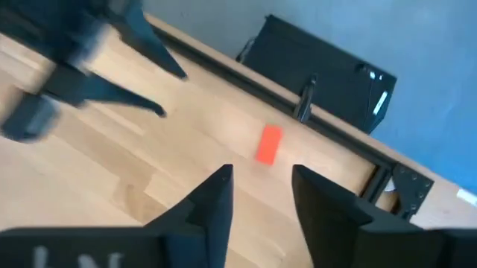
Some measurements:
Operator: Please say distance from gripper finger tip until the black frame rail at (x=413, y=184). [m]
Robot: 0.369 metres.
